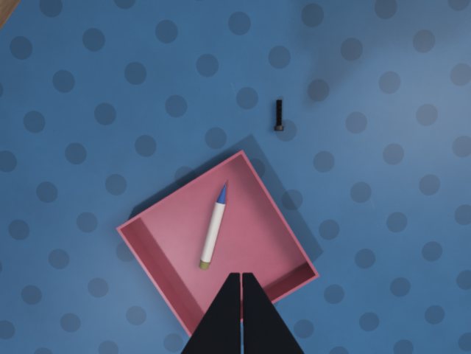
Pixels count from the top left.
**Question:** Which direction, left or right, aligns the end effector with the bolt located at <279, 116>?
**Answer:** From what I can see, right.

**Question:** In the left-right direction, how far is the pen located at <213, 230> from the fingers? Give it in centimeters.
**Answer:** My estimate is 2.7 cm to the left.

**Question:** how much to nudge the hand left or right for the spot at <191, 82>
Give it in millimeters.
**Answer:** Roughly 47 mm to the left for the spot at <191, 82>.

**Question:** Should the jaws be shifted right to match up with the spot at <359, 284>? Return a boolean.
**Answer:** true

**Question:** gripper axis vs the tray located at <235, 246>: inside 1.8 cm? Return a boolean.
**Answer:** false

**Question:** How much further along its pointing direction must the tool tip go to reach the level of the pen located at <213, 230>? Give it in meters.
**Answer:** Something like 0.149 m.

